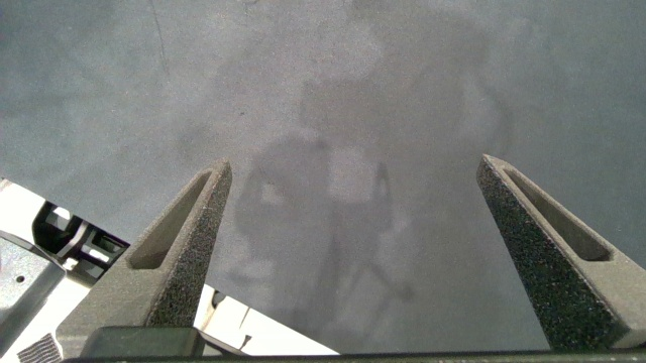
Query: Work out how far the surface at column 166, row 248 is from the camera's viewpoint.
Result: About 8.7 cm.
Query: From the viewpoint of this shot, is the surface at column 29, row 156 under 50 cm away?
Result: Yes.
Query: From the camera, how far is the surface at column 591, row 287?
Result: Close to 7.1 cm.
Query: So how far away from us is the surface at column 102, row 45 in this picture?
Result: That's 24.3 cm.
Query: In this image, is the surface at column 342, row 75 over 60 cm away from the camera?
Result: No.
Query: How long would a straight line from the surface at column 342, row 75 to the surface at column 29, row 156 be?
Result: Straight line: 25.0 cm.
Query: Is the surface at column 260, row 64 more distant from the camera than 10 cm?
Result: Yes.
